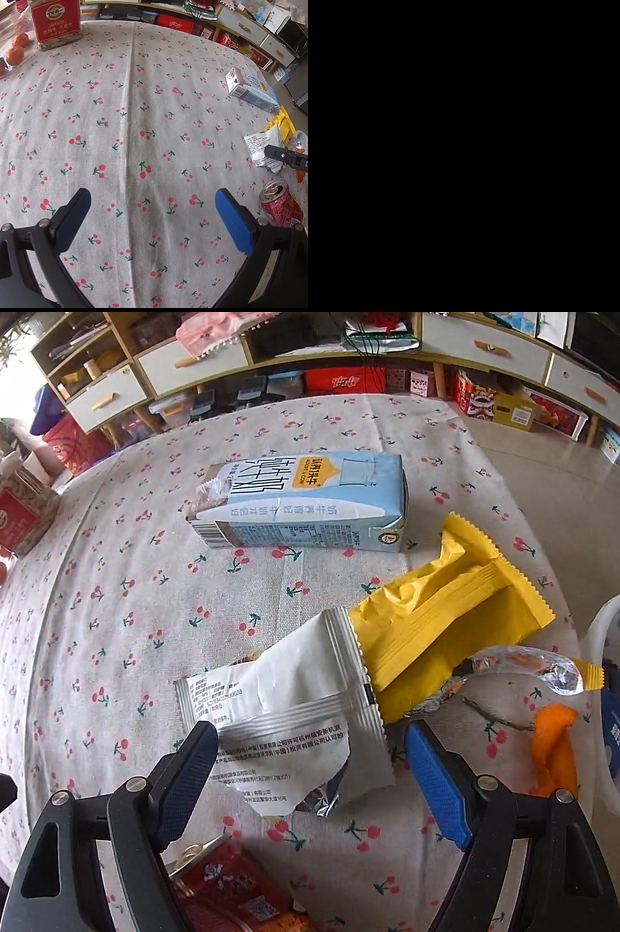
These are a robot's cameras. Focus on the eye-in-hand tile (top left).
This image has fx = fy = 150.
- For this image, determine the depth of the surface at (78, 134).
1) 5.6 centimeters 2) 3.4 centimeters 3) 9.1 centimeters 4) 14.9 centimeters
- 4) 14.9 centimeters
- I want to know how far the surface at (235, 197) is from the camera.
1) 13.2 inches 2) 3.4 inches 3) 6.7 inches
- 3) 6.7 inches
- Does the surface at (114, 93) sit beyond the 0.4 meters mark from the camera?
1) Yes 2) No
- 2) No
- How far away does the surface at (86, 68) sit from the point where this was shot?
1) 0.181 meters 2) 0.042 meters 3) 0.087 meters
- 1) 0.181 meters
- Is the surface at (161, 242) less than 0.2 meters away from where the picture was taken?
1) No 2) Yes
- 2) Yes
